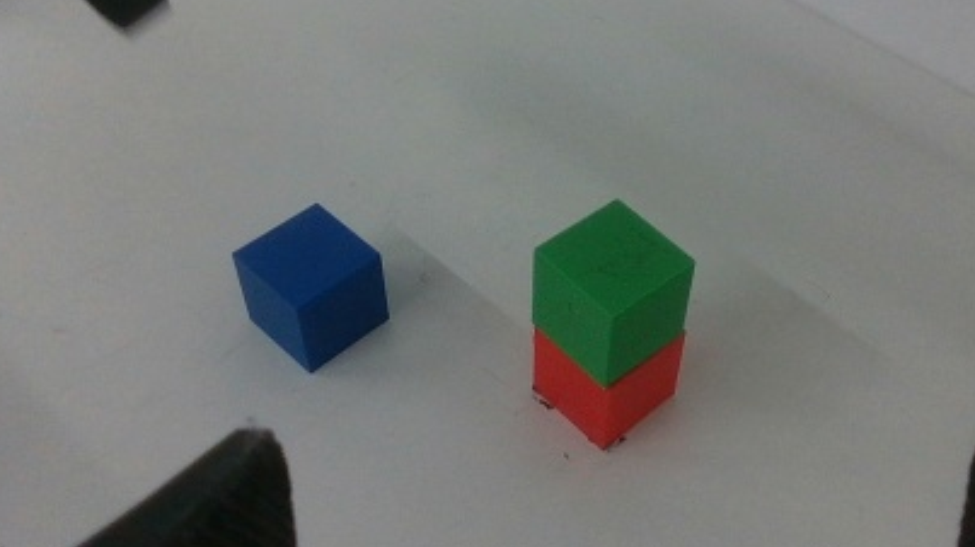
the green cube @ [613, 272] width estimate ... 7.1 centimetres.
object width the blue cube @ [313, 279] ... 7.0 centimetres.
sensor-to-green cube @ [613, 272] distance ... 45.8 centimetres.
